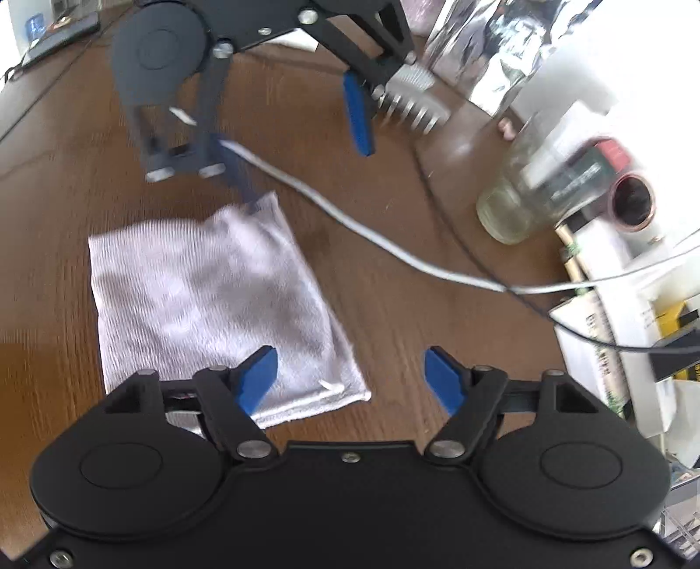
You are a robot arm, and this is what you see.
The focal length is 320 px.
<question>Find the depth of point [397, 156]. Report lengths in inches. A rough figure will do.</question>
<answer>11 inches</answer>
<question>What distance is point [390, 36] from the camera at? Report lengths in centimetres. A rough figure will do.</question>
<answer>14 centimetres</answer>
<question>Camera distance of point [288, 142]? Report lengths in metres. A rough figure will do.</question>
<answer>0.26 metres</answer>
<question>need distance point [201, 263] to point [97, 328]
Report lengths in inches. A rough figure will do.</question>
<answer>3 inches</answer>
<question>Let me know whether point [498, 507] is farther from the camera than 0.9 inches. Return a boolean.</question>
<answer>True</answer>
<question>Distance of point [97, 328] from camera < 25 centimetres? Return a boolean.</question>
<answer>True</answer>
